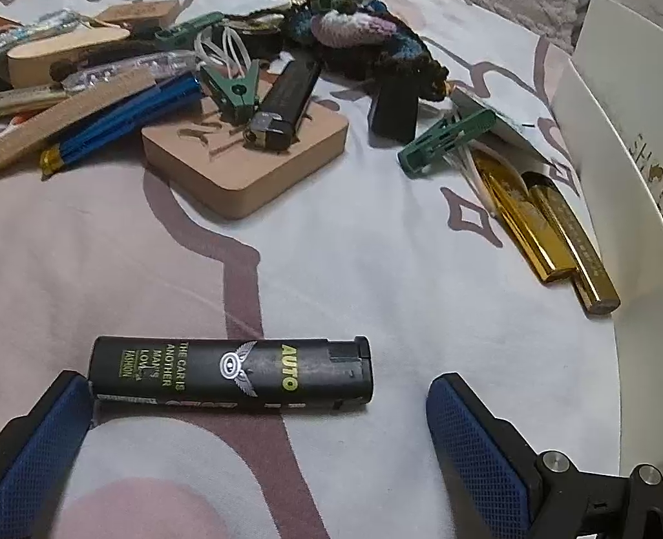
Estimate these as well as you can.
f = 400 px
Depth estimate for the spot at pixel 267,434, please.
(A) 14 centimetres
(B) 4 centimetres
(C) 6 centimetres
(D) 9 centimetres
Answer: (D) 9 centimetres
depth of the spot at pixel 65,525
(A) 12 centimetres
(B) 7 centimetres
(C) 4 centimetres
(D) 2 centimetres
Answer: (B) 7 centimetres
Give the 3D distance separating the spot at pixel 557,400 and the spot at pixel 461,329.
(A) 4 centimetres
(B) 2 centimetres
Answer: (A) 4 centimetres
